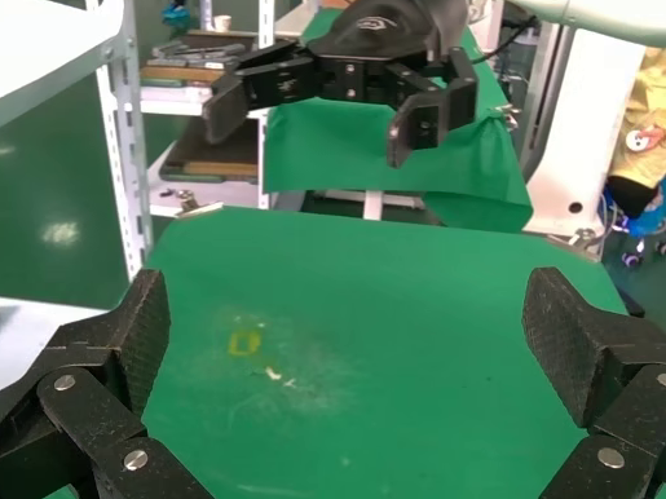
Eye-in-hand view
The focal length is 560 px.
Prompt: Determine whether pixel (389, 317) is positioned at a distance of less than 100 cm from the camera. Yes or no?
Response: Yes

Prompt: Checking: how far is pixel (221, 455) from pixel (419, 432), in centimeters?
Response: About 17.8 cm

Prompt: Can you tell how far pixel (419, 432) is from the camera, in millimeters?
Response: About 515 mm

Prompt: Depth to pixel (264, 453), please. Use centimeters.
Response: About 48.0 cm

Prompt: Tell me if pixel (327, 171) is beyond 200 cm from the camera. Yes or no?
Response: No

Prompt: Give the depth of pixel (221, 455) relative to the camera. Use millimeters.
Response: About 472 mm

